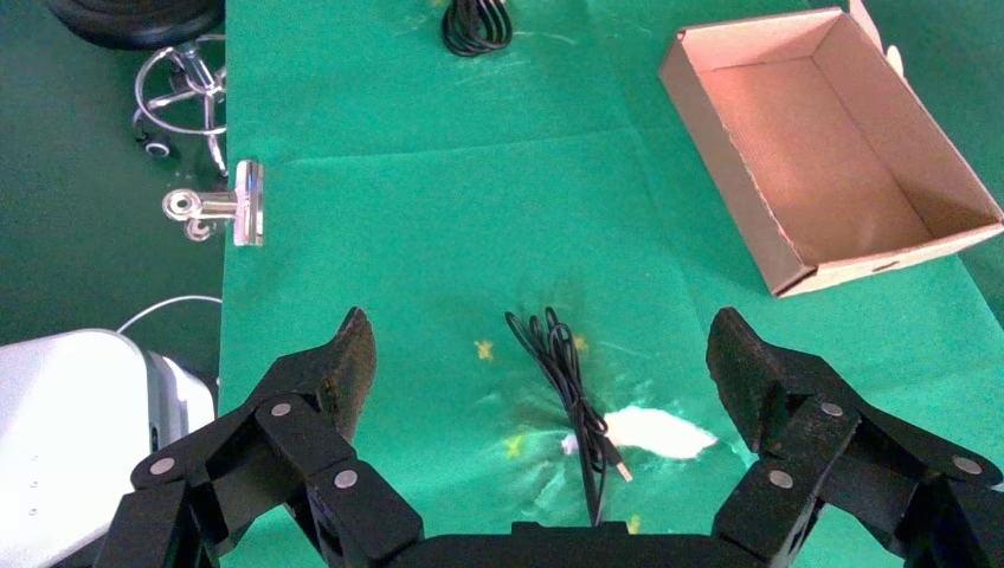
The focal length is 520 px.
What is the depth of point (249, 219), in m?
0.38
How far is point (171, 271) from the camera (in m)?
1.15
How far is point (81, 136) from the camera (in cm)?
125.2
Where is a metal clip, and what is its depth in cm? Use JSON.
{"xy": [204, 210], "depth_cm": 38.0}
